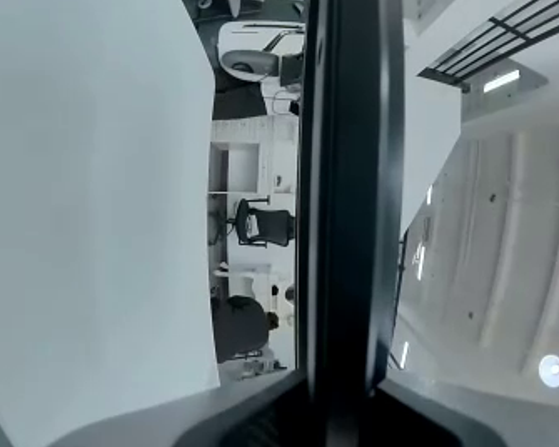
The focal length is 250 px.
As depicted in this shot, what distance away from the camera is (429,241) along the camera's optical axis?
693.8cm

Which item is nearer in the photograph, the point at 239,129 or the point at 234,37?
the point at 234,37

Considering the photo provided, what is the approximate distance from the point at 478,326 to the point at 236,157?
6524 millimetres

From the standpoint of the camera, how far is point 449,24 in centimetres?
192.2

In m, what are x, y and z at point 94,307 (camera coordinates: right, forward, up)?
(-0.198, 0.235, -0.084)

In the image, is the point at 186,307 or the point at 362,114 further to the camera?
the point at 186,307

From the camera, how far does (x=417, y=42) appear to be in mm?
2400

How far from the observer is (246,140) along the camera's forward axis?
2903 millimetres

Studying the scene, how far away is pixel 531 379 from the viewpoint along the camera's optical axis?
2.954 metres

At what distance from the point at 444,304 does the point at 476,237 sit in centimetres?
220.5

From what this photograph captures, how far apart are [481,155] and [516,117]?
68.37 inches

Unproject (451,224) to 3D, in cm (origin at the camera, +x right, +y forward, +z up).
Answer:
(477.3, 602.7, 3.4)

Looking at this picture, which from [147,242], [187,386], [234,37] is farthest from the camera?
[234,37]

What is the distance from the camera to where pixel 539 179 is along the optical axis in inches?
135.31

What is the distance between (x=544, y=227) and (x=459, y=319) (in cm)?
330.0

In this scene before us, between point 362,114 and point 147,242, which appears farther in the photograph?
point 147,242

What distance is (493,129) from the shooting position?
4221 mm

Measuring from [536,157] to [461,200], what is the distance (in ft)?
7.716

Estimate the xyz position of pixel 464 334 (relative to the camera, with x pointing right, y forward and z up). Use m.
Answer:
(4.734, 5.063, -2.892)

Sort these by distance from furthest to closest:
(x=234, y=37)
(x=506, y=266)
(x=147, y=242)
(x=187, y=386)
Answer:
(x=506, y=266) → (x=234, y=37) → (x=187, y=386) → (x=147, y=242)

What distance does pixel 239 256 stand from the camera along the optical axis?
358.3cm

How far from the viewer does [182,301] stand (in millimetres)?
507

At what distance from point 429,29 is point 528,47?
4.325ft
